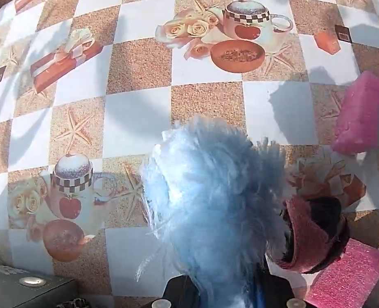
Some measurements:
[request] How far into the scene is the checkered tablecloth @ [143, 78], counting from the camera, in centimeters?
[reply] 23.3 centimeters from the camera.
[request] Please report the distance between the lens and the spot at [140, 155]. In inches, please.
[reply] It's about 8.5 inches away.
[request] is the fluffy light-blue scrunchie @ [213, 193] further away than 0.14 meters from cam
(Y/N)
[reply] N
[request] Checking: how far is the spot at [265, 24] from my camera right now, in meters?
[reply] Looks like 0.234 meters.
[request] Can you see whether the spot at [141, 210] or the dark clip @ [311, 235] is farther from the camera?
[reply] My answer is the spot at [141, 210].
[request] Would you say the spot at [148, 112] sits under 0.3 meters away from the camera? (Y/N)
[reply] Y
